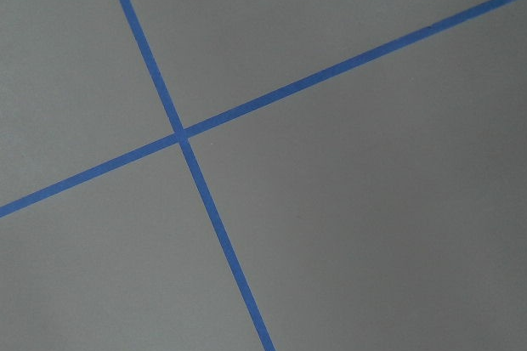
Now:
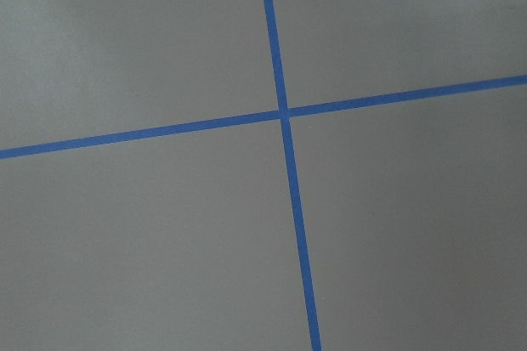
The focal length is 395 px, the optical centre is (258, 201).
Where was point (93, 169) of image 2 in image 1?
[1, 245]
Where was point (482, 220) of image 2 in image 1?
[411, 194]
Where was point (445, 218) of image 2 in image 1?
[374, 202]
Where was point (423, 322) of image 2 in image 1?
[376, 312]
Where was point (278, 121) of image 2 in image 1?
[177, 145]
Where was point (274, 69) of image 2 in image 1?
[158, 90]
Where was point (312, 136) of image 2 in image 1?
[216, 152]
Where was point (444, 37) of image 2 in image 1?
[327, 10]
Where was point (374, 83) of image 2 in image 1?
[266, 79]
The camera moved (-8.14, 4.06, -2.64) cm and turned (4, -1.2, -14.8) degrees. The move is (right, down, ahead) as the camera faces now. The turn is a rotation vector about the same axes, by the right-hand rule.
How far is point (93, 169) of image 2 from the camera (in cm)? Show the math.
In image 1: (1, 245)
Lens distortion: small
Corrected for the turn = (1, 245) rotated by (-4, 1.2, 14.8) degrees = (5, 206)
Shift in x = 5 - 93 = -88 px
Pixels from centre = 5 - 258 = -253 px
Depth = (focal length * move right - pixels from centre * move ahead) / shift = (395 * (-8.14) - (-253) * (-2.64)) / (-88) = (-3215.3 - 667.92) / (-88) = -3883.22 / (-88) = 44.1 cm
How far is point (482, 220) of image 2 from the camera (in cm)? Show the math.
In image 1: (411, 194)
Lens distortion: small
Corrected for the turn = (411, 194) rotated by (-4, 1.2, 14.8) degrees = (414, 262)
Shift in x = 414 - 482 = -68 px
Pixels from centre = 414 - 258 = 156 px
Depth = (focal length * move right - pixels from centre * move ahead) / shift = (395 * (-8.14) - 156 * (-2.64)) / (-68) = (-3215.3 - (-411.84)) / (-68) = -2803.46 / (-68) = 41.2 cm
